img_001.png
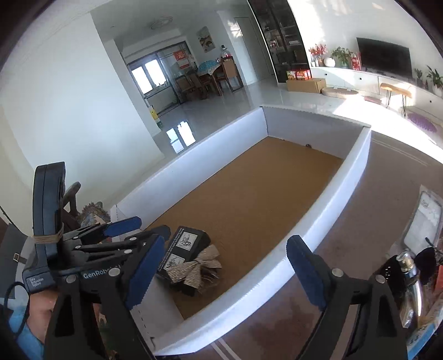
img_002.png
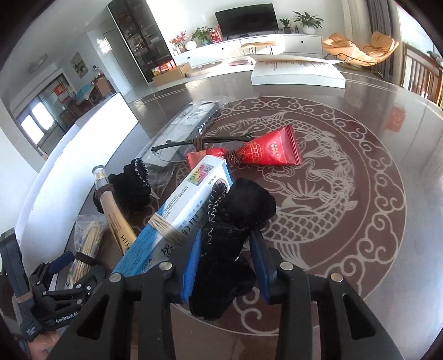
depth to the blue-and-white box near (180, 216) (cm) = 13.8
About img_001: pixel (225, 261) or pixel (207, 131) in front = pixel (225, 261)
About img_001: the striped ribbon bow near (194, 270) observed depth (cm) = 24.5
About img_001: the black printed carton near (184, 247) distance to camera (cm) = 27.5
